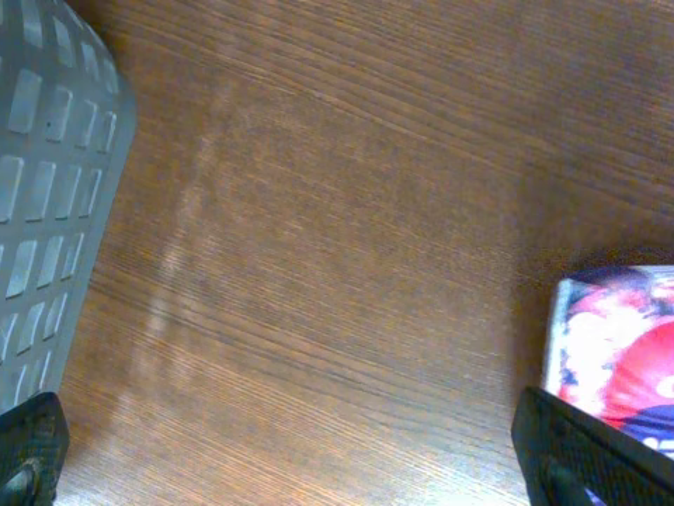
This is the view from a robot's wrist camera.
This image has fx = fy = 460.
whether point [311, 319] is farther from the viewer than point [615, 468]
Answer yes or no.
yes
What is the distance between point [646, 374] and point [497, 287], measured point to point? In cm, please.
8.3
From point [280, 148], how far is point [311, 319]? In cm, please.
10.8
